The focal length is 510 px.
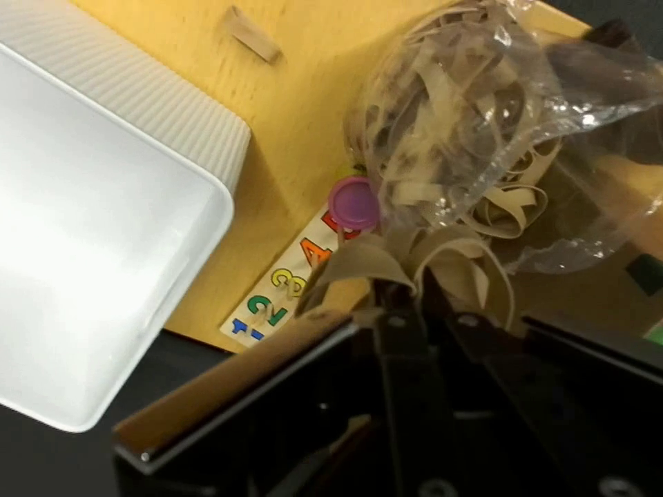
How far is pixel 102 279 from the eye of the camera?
0.557 m

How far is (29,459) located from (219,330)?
1.203 ft

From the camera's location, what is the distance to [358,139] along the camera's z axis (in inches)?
15.98

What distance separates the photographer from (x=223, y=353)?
595 mm

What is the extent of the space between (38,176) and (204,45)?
0.219 m

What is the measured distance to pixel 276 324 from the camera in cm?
56.6

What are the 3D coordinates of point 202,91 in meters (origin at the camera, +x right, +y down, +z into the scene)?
(-0.113, -0.138, 0.444)

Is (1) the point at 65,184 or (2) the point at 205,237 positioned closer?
(2) the point at 205,237

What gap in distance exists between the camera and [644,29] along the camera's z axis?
1.108m

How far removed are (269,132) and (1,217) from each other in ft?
0.984

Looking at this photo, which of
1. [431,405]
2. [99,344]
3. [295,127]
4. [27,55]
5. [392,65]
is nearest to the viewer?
[431,405]

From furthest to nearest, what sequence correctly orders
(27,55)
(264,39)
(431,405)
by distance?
(264,39), (27,55), (431,405)

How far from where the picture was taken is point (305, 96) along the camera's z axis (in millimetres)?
451

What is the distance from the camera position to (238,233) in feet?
1.713

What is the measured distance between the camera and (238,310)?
1.844ft

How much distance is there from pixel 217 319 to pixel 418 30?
37.0 centimetres

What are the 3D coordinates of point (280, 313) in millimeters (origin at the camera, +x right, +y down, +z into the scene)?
(-57, 71, 558)

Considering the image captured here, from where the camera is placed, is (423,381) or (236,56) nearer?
(423,381)

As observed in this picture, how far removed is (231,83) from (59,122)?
17.1 cm

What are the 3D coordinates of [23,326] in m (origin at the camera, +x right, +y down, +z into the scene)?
(-0.316, 0.081, 0.514)

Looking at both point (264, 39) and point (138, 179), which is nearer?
point (264, 39)

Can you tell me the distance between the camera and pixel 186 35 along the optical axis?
427mm

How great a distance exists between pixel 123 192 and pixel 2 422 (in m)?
0.400
